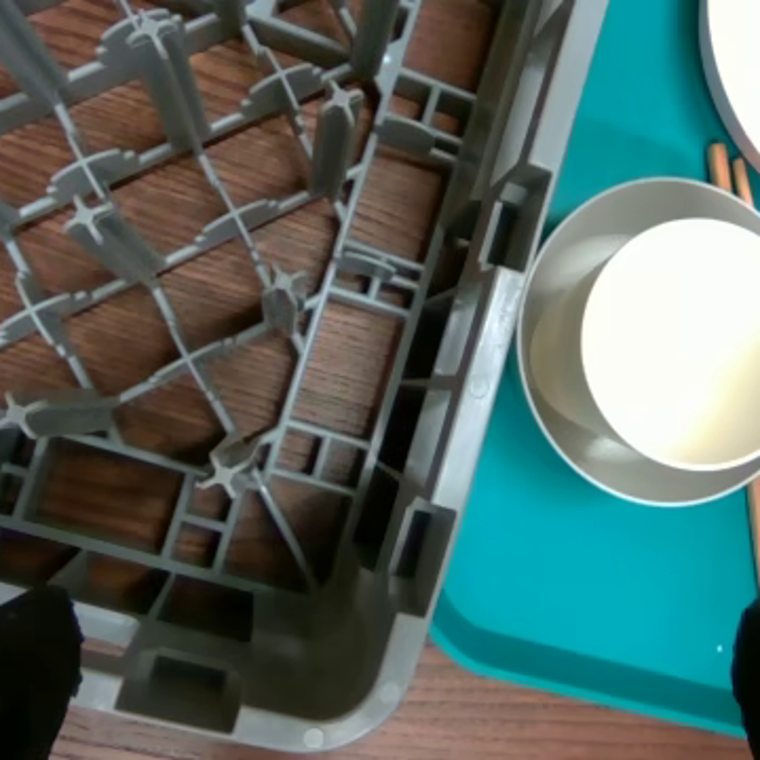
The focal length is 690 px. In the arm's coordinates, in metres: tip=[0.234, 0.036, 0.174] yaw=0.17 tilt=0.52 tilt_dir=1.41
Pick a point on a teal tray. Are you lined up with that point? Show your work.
Teal tray: at (598, 594)
Where the gripper would land: (325, 484)
Offset right in the picture: about 0.117 m
Offset up in the picture: about -0.050 m
Picture right, in the arm's axes = (cos(yaw), sin(yaw)) = (cos(0.17), sin(0.17)) = (0.986, 0.169)
Picture up, in the arm's axes = (-sin(yaw), cos(yaw)) = (-0.169, 0.986)
Move = offset right * picture right + offset up * picture up = 0.117 * (0.986, 0.169) + (-0.050) * (-0.169, 0.986) = (0.124, -0.030) m
Goal = tip + move = (0.234, 0.036) + (0.124, -0.030) = (0.358, 0.006) m
Distance to move = sqrt(0.124^2 + (-0.030)^2) = 0.128 m
Lined up (within 0.02 m)? 0.128 >= 0.02, so no
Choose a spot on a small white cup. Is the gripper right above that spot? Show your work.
Small white cup: at (676, 338)
Where the gripper would land: (325, 484)
Offset right in the picture: about 0.101 m
Offset up in the picture: about 0.051 m
Picture right, in the arm's axes = (cos(yaw), sin(yaw)) = (cos(0.17), sin(0.17)) = (0.986, 0.169)
Picture up, in the arm's axes = (-sin(yaw), cos(yaw)) = (-0.169, 0.986)
Move = offset right * picture right + offset up * picture up = 0.101 * (0.986, 0.169) + 0.051 * (-0.169, 0.986) = (0.091, 0.067) m
Goal = tip + move = (0.234, 0.036) + (0.091, 0.067) = (0.325, 0.103) m
Distance to move = sqrt(0.091^2 + 0.067^2) = 0.113 m
Lined up (within 0.02 m)? 0.113 >= 0.02, so no
